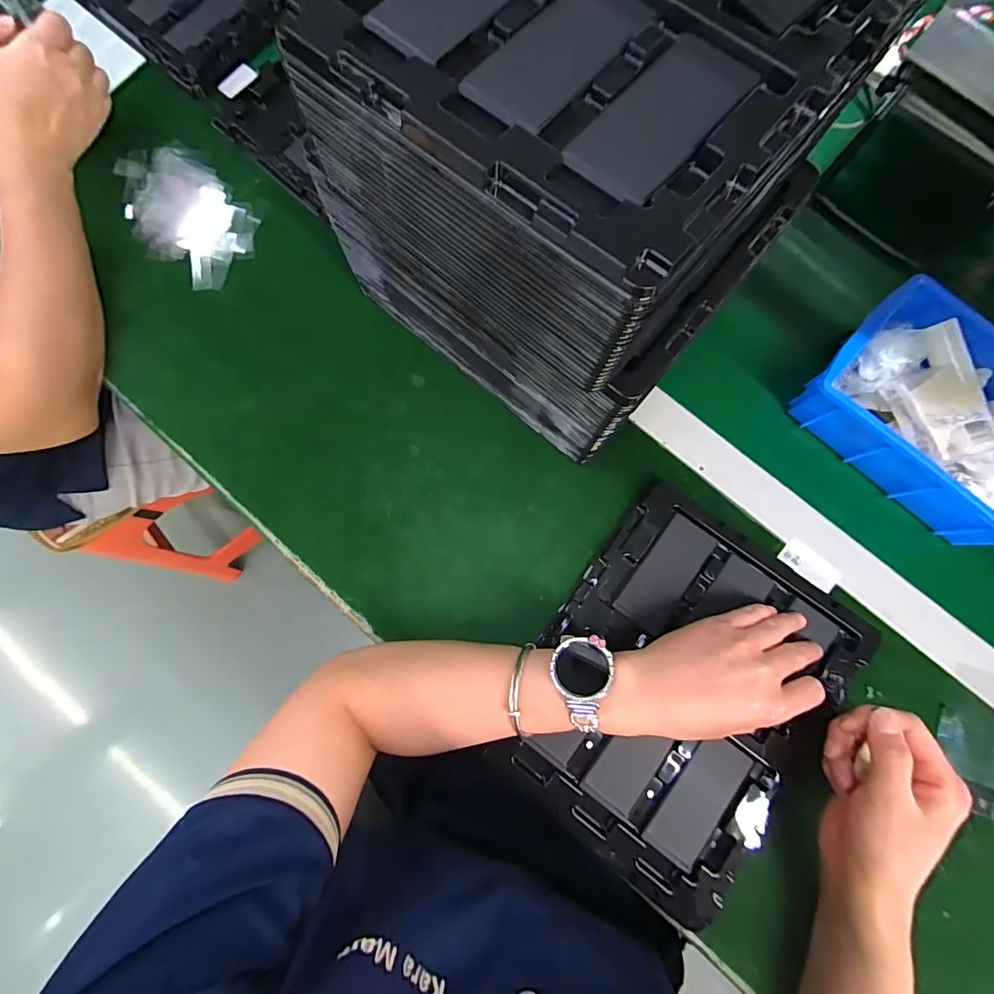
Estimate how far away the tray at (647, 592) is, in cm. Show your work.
Endpoints: (780, 562), (583, 843)
Actual size: about 27.9 cm
Apparent size = sqrt((780 - 583)^2 + (843 - 562)^2) = 343 px
Focal length: about 450 px
Distance from the camera = focal length * actual size / apparent size = 450 * 27.9 / 343 = 36.6 cm
